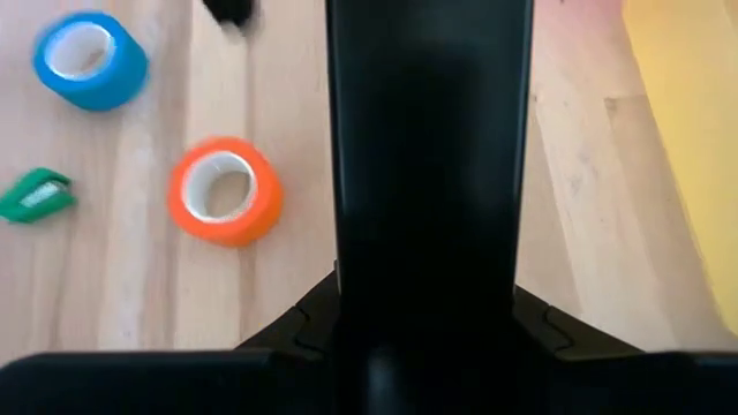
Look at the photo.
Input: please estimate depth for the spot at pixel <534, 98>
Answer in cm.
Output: 24.7
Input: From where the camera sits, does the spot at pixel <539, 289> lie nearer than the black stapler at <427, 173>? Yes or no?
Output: no
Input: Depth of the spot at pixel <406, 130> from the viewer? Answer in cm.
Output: 6.1
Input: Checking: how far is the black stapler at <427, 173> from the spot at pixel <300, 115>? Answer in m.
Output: 0.204
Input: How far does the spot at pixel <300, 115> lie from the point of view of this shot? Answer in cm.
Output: 25.0
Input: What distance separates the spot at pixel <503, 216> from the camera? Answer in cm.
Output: 6.4
